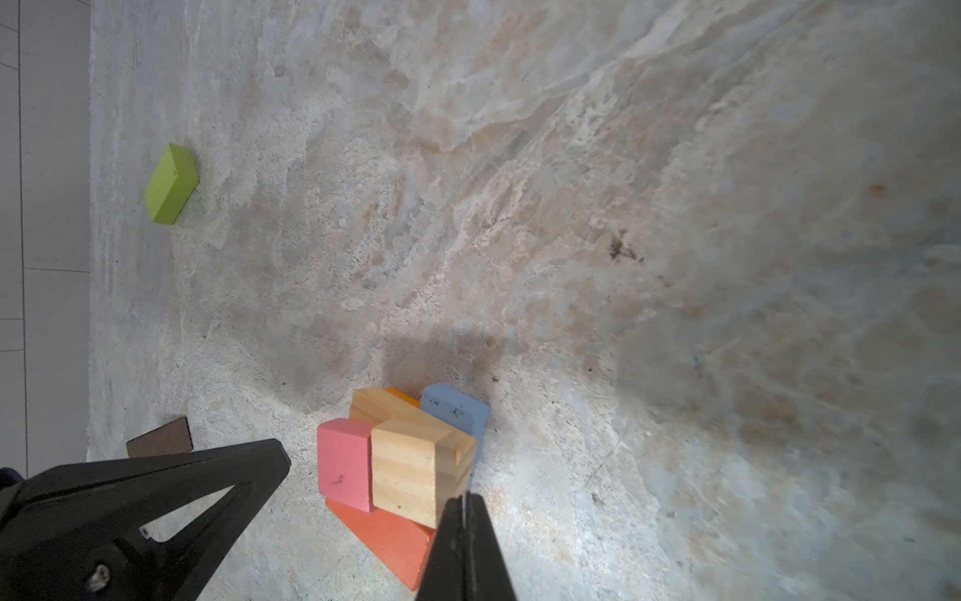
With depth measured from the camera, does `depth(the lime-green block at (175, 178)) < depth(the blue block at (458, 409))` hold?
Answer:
No.
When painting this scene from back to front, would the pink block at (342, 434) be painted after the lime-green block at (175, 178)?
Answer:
Yes.
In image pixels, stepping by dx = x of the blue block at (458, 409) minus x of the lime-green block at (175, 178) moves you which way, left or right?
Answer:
Right.
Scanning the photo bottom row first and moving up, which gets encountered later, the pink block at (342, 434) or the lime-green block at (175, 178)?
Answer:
The lime-green block.
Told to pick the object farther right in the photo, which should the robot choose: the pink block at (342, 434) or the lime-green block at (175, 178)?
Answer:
The pink block.
